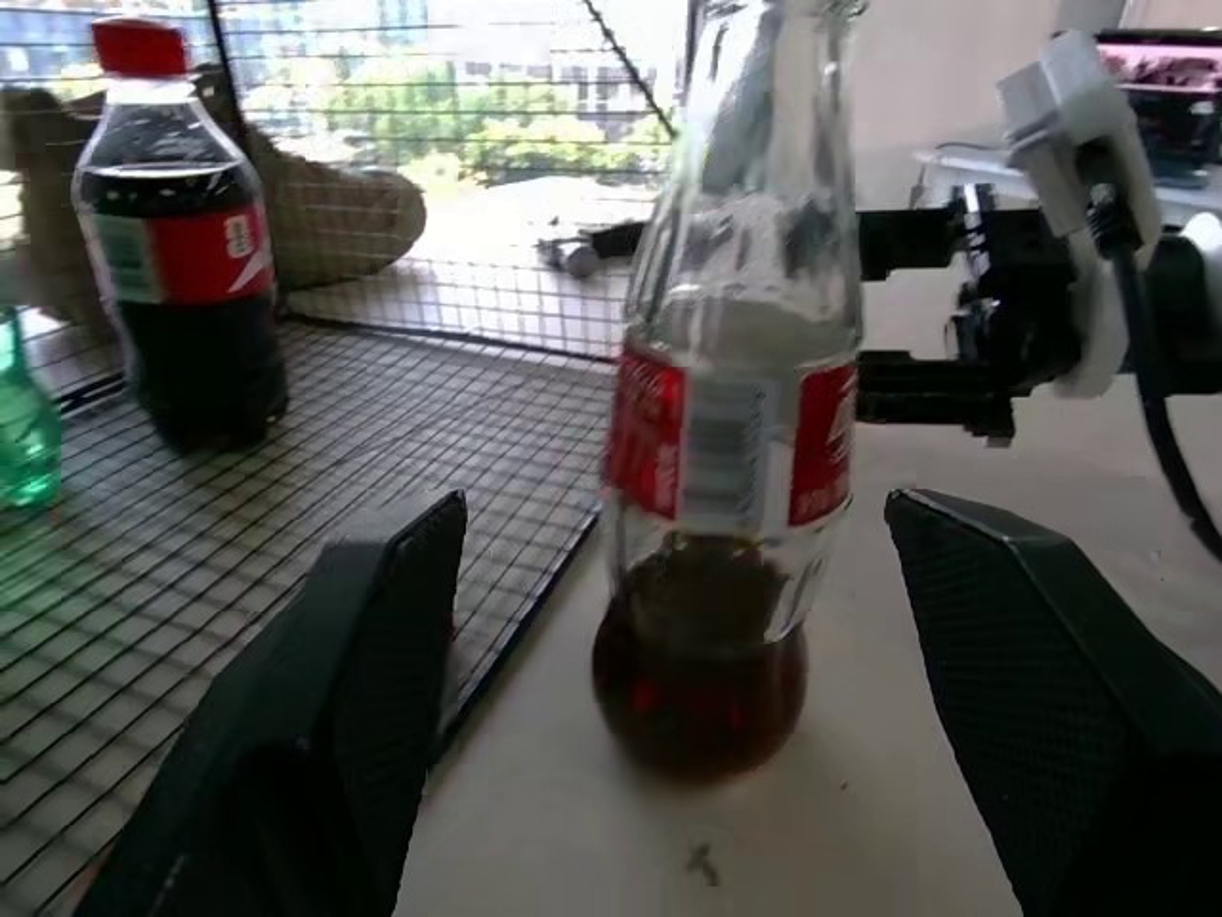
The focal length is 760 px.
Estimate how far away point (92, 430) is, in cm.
32.1
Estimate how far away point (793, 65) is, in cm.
13.4
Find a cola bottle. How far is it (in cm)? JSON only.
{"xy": [167, 195], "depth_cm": 26.6}
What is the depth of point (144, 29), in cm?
25.7
